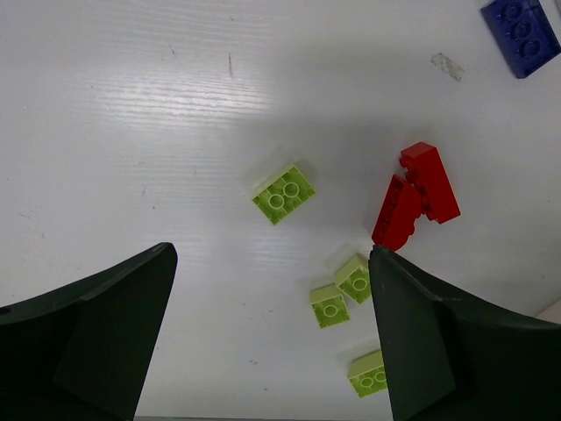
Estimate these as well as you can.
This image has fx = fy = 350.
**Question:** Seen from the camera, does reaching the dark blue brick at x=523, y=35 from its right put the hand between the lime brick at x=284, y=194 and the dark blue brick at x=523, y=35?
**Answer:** no

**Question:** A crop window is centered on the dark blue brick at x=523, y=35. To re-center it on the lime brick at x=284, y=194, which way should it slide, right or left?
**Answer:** left

